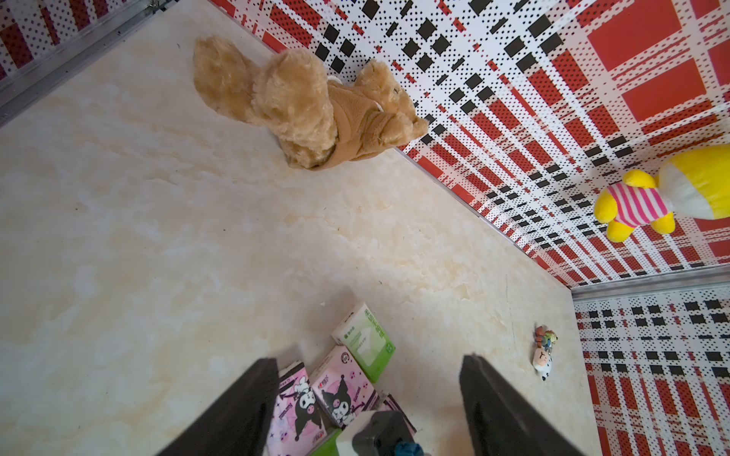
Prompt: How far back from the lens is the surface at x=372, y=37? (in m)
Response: 0.409 m

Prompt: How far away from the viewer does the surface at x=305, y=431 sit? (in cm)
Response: 24.9 cm

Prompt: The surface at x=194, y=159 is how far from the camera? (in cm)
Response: 29.5 cm

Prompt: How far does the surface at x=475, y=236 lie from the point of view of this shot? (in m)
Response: 0.596 m

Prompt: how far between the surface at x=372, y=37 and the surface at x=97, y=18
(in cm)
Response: 36.5 cm

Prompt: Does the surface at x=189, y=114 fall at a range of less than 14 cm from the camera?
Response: No

